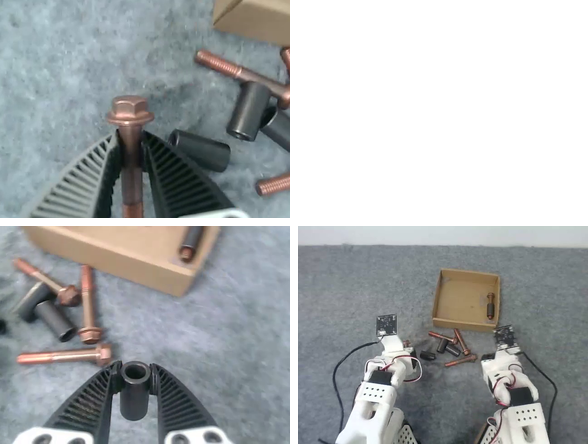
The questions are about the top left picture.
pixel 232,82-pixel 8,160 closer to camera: Pixel 8,160.
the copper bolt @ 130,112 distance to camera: 12.1 cm.
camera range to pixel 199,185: 9.4 cm.
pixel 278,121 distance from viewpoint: 15.0 cm.
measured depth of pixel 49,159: 14.5 cm.
